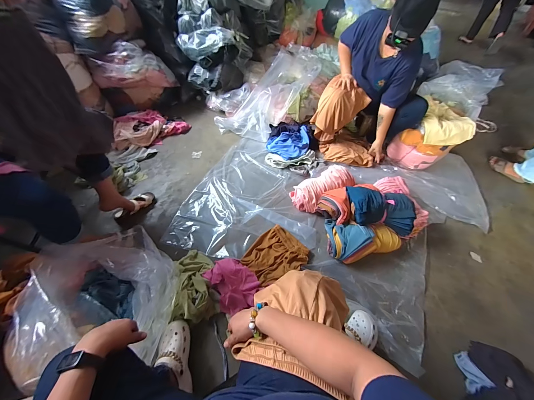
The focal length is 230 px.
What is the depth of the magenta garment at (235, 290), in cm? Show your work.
Endpoints: (221, 259), (246, 308)
Actual size ≈ 23.7 cm
Apparent size = √((246 − 221)² + (308 − 259)²) = 55 px
Distance from the camera = focal length × actual size / apparent size = 230 × 23.7 / 55 = 99.1 cm
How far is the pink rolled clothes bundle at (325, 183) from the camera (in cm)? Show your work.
Endpoints: (294, 206), (347, 169)
Actual size ≈ 36.3 cm
Apparent size = √((347 − 294)² + (206 − 169)²) = 65 px
Distance from the camera = focal length × actual size / apparent size = 230 × 36.3 / 65 = 128.4 cm
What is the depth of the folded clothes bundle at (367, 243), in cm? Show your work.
Endpoints: (328, 238), (401, 245)
Actual size ≈ 35.6 cm
Apparent size = √((401 − 328)² + (245 − 238)²) = 73 px
Distance from the camera = focal length × actual size / apparent size = 230 × 35.6 / 73 = 112.2 cm
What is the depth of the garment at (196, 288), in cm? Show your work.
Endpoints: (199, 252), (194, 323)
Actual size ≈ 30.7 cm
Apparent size = √((199 − 194)² + (323 − 252)²) = 71 px
Distance from the camera = focal length × actual size / apparent size = 230 × 30.7 / 71 = 99.5 cm
